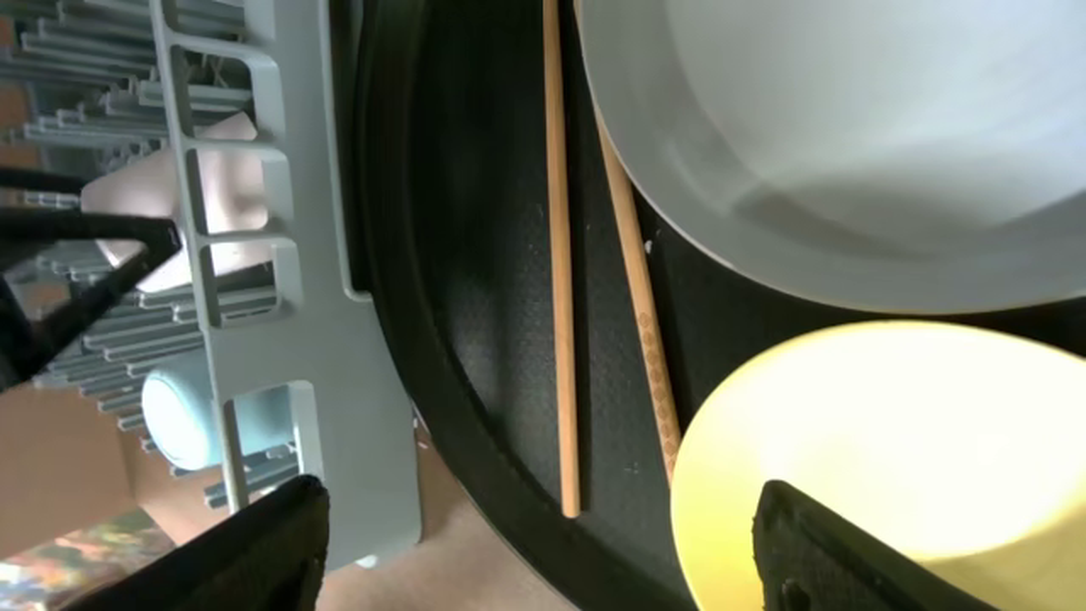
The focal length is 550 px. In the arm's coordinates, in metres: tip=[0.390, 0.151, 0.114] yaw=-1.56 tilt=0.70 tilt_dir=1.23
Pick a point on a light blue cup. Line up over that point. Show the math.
Light blue cup: pixel (179, 414)
Spot straight below the gripper: (702, 392)
Gap right in the image: about -0.242 m
Gap up in the image: about -0.055 m
Image right, in the arm's axes = (cos(yaw), sin(yaw)) = (cos(-1.56), sin(-1.56)) = (0.011, -1.000)
Image up, in the arm's axes = (-sin(yaw), cos(yaw)) = (1.000, 0.011)
Move = gap right * image right + gap up * image up = -0.242 * (0.011, -1.000) + (-0.055) * (1.000, 0.011) = (-0.058, 0.241) m
Goal = tip + move = (0.390, 0.151) + (-0.058, 0.241) = (0.332, 0.392) m
Distance to move = sqrt((-0.058)^2 + 0.241^2) = 0.248 m
Lined up before the move (within 0.02 m)? 0.248 >= 0.02, so no
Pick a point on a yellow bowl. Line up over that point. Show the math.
Yellow bowl: pixel (913, 418)
Spot straight below the gripper: (702, 392)
Gap right in the image: about 0.046 m
Gap up in the image: about -0.008 m
Image right, in the arm's axes = (cos(yaw), sin(yaw)) = (cos(-1.56), sin(-1.56)) = (0.011, -1.000)
Image up, in the arm's axes = (-sin(yaw), cos(yaw)) = (1.000, 0.011)
Move = gap right * image right + gap up * image up = 0.046 * (0.011, -1.000) + (-0.008) * (1.000, 0.011) = (-0.007, -0.046) m
Goal = tip + move = (0.390, 0.151) + (-0.007, -0.046) = (0.383, 0.105) m
Distance to move = sqrt((-0.007)^2 + (-0.046)^2) = 0.047 m
Lined up before the move (within 0.02 m)? 0.047 >= 0.02, so no
